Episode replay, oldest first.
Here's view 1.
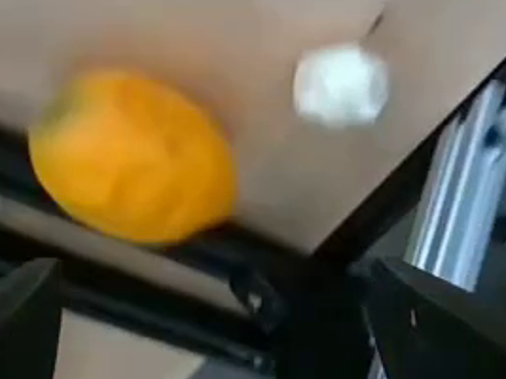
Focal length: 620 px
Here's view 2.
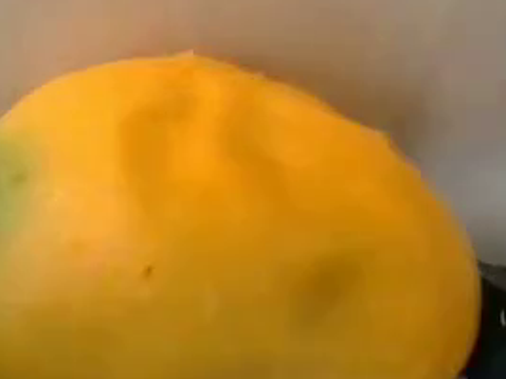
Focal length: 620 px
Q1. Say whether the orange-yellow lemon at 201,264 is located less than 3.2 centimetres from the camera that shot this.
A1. Nope

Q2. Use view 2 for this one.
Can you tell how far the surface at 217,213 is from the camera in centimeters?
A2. 7.2

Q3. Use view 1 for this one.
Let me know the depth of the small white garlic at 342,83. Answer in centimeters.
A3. 22.0

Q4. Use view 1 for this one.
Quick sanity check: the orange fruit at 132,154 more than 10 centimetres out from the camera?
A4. Yep

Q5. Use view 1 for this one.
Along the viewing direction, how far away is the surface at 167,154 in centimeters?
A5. 20.0

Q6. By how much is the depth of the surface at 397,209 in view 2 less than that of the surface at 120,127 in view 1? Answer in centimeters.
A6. 11.0

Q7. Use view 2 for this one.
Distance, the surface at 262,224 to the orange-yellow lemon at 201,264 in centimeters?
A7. 0.9

